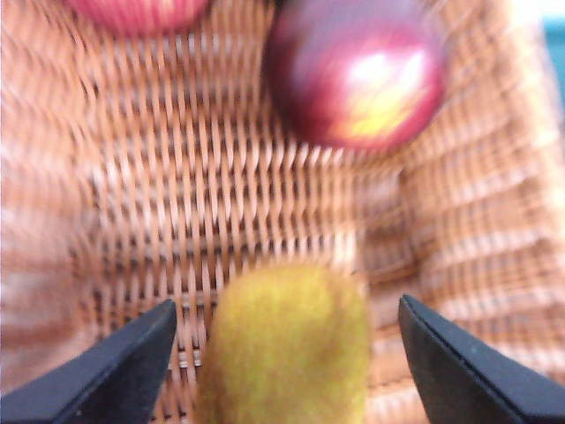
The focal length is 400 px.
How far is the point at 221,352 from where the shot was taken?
11.6 cm

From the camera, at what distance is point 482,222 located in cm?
14.8

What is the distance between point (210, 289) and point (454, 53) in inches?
5.25

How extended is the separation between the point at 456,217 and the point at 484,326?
4.1 cm

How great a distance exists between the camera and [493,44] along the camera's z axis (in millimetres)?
144

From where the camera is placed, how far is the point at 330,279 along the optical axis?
11.8cm

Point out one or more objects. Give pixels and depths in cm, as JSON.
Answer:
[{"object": "dark red fruit", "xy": [357, 71], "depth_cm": 13.0}, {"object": "golden oval fruit", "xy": [287, 345], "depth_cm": 10.9}]

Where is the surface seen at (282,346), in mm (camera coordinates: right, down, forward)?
(-2, 36, 109)

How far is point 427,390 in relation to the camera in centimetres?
10.3

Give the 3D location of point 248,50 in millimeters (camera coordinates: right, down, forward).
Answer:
(-19, -74, 183)

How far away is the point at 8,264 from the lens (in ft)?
0.393

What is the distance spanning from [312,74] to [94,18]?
85 mm

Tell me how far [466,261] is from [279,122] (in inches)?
3.78

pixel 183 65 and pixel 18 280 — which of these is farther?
pixel 183 65

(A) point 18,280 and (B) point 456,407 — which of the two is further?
(A) point 18,280

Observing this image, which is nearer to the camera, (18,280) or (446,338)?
(446,338)

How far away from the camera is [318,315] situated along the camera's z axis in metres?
0.112

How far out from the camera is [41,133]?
0.140m
